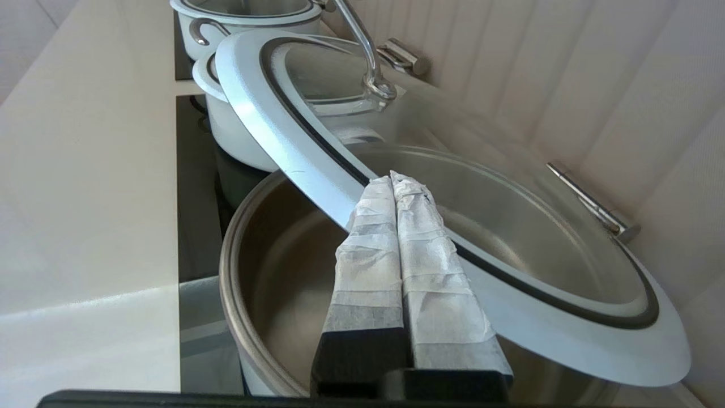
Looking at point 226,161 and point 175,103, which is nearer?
point 226,161

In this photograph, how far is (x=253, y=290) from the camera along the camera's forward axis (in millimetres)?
320

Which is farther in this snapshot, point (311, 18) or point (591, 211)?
point (311, 18)

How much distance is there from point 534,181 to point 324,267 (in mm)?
233

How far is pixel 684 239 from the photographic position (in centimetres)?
31.6

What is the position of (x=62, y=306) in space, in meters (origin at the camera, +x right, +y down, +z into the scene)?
(-0.290, 0.099, 0.344)

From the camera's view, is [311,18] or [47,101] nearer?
[47,101]

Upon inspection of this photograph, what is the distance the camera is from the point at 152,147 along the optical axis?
1.873 ft

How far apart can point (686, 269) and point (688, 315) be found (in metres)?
0.043

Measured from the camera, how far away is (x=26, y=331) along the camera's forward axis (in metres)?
0.322

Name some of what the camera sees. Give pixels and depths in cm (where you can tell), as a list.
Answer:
- lid [255,108]
- pot [272,271]: 35.5 cm

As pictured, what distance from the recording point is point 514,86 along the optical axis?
47.5 centimetres

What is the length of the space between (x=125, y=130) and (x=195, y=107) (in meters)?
0.131

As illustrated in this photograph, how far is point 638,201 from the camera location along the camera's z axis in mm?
348

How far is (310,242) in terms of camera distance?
1.303 feet

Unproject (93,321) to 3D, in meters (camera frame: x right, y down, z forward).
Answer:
(-0.253, 0.111, 0.335)

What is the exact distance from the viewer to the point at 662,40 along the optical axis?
31.3 centimetres
